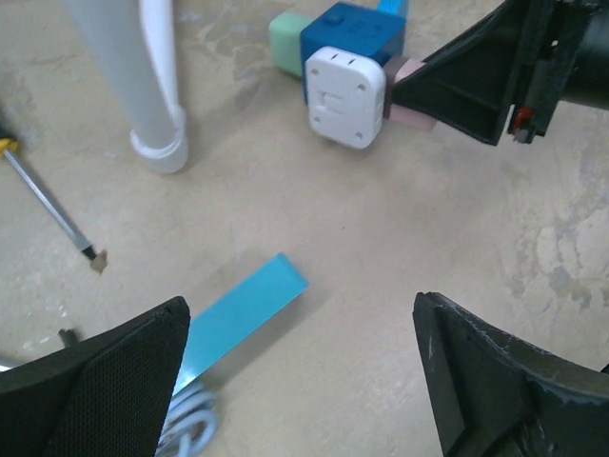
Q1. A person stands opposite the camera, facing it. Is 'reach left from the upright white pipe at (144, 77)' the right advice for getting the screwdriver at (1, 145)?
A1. No.

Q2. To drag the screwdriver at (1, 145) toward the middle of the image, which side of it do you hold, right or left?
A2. Right.

